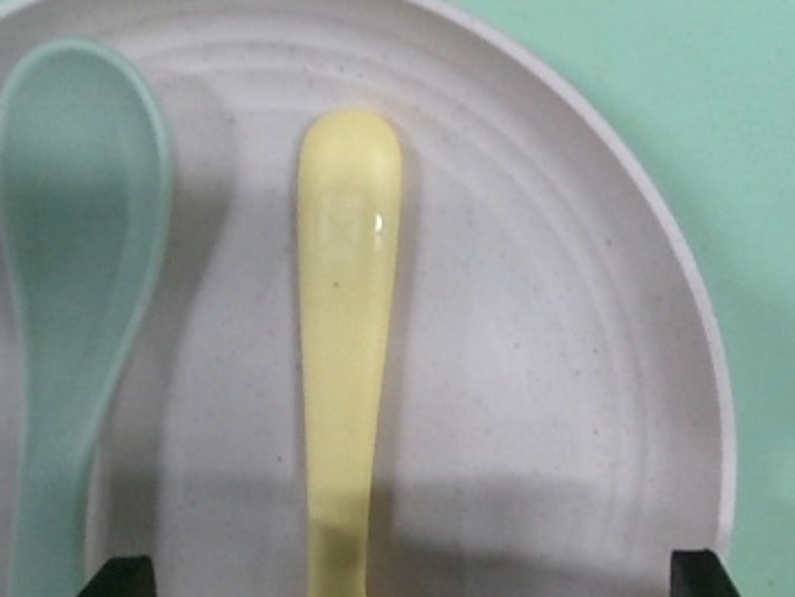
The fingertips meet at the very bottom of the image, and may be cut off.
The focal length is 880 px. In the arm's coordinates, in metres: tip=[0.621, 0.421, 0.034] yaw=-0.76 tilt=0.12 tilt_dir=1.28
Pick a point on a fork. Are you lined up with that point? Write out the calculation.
Fork: pixel (344, 451)
Spot straight below the gripper: (430, 518)
Error right in the picture ≈ -0.017 m
Error up in the picture ≈ 0.017 m
Picture right, in the arm's axes = (cos(yaw), sin(yaw)) = (cos(-0.76), sin(-0.76)) = (0.725, -0.689)
Picture up, in the arm's axes = (-sin(yaw), cos(yaw)) = (0.689, 0.725)
Move = error right × picture right + error up × picture up = -0.017 × (0.725, -0.689) + 0.017 × (0.689, 0.725) = (-0.001, 0.024) m
Target = tip + move = (0.621, 0.421) + (-0.001, 0.024) = (0.620, 0.445) m
Distance to move = √((-0.001)² + 0.024²) = 0.024 m
Lined up (within 0.02 m)? 0.024 ≥ 0.02, so no
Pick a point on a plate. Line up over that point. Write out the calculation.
Plate: pixel (581, 381)
Spot straight below the gripper: (430, 518)
Error right in the picture ≈ 0.033 m
Error up in the picture ≈ 0.030 m
Picture right, in the arm's axes = (cos(yaw), sin(yaw)) = (cos(-0.76), sin(-0.76)) = (0.725, -0.689)
Picture up, in the arm's axes = (-sin(yaw), cos(yaw)) = (0.689, 0.725)
Move = error right × picture right + error up × picture up = 0.033 × (0.725, -0.689) + 0.030 × (0.689, 0.725) = (0.045, -0.001) m
Target = tip + move = (0.621, 0.421) + (0.045, -0.001) = (0.666, 0.420) m
Distance to move = √(0.045² + (-0.001)²) = 0.045 m
Lined up to begin with (within 0.02 m)? 0.045 ≥ 0.02, so no
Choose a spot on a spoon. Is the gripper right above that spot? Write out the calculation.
Spoon: pixel (73, 290)
Spot straight below the gripper: (430, 518)
Error right in the picture ≈ -0.069 m
Error up in the picture ≈ 0.052 m
Picture right, in the arm's axes = (cos(yaw), sin(yaw)) = (cos(-0.76), sin(-0.76)) = (0.725, -0.689)
Picture up, in the arm's axes = (-sin(yaw), cos(yaw)) = (0.689, 0.725)
Move = error right × picture right + error up × picture up = -0.069 × (0.725, -0.689) + 0.052 × (0.689, 0.725) = (-0.014, 0.085) m
Target = tip + move = (0.621, 0.421) + (-0.014, 0.085) = (0.607, 0.506) m
Distance to move = √((-0.014)² + 0.085²) = 0.086 m
Lined up (within 0.02 m)? 0.086 ≥ 0.02, so no
